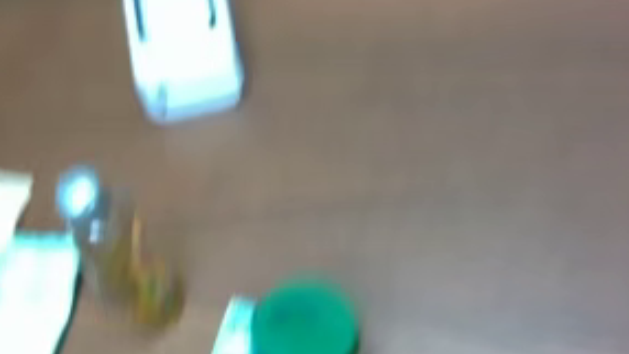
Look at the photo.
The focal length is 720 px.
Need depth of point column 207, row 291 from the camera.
about 55.3 centimeters
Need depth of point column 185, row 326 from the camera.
about 53.8 centimeters
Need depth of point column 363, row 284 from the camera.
about 54.1 centimeters
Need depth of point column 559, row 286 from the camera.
about 52.4 centimeters
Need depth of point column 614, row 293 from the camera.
about 51.8 centimeters
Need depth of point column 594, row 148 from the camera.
about 58.2 centimeters
